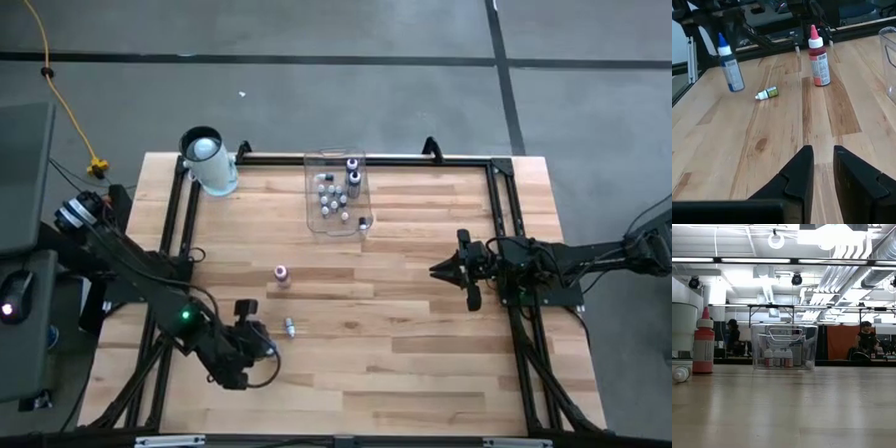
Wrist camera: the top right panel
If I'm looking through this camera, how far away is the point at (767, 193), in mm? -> 62 millimeters
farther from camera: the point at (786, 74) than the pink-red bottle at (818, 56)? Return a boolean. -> True
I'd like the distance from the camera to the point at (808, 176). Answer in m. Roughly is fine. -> 0.07 meters
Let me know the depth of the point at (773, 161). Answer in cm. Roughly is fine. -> 31 centimeters
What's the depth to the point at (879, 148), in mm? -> 275 millimeters
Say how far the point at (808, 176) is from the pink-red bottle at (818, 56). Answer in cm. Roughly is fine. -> 38 centimeters
